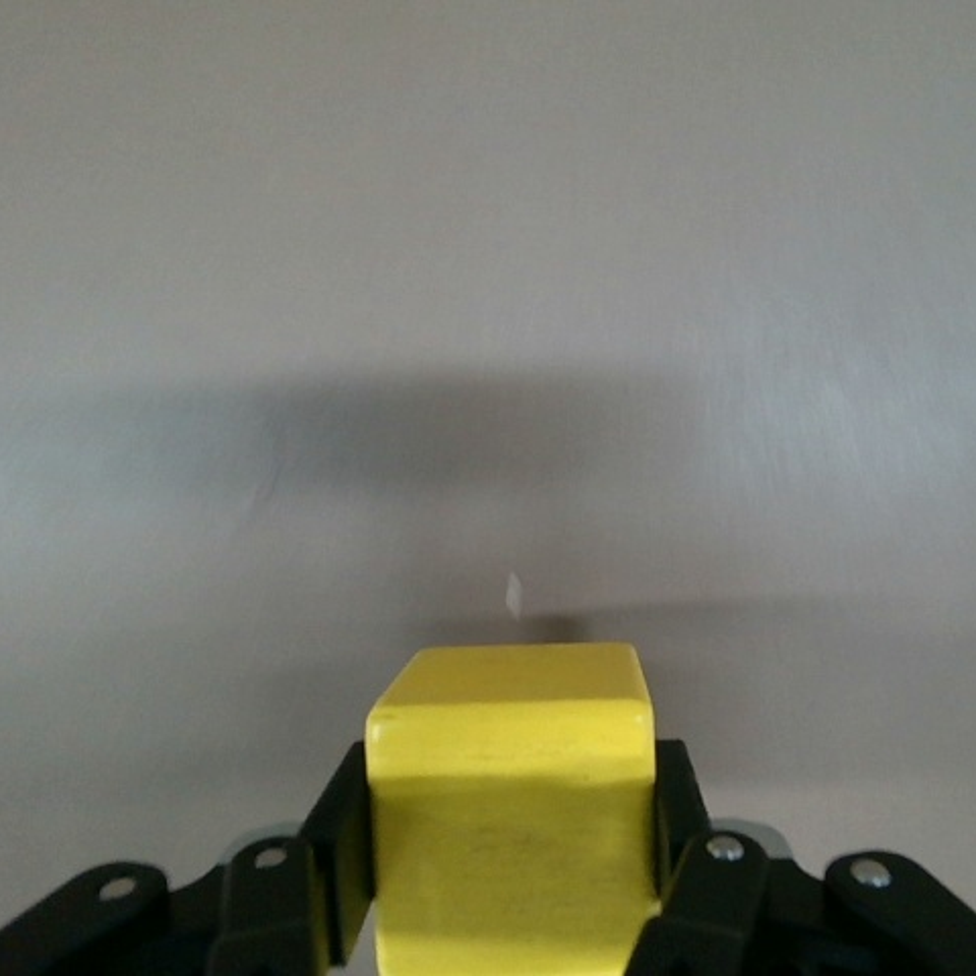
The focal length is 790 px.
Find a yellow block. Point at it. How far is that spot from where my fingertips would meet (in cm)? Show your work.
Where the fingertips would meet: pixel (518, 777), depth: about 16.4 cm
Yellow block: pixel (509, 753), depth: about 13.5 cm
Ahead = object depth - fingertip depth = 13.5 - 16.4 = -2.9 cm
Right of the fingertips: about 0.0 cm
Down from the fingertips: about -1.5 cm
Straight-line distance = sqrt(ahead^2 + right^2 + down^2) = sqrt((-2.9)^2 + 0.0^2 + (-1.5)^2) = 3.3 cm
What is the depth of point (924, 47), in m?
0.191
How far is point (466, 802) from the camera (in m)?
0.135
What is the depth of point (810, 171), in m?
0.194
